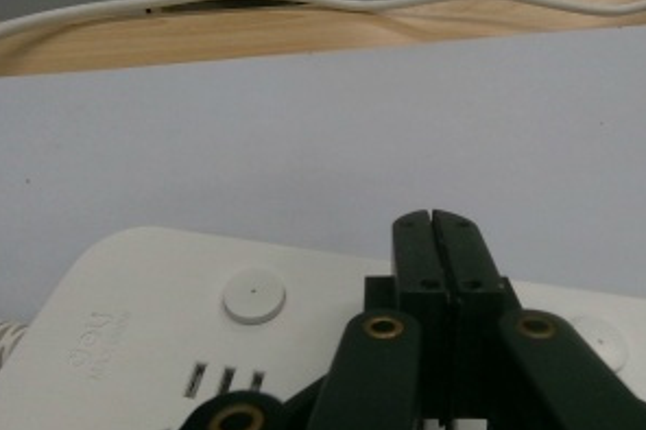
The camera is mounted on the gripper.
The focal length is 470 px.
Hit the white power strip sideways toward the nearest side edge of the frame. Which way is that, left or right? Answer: Left
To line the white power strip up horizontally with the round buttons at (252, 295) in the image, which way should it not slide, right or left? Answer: Left
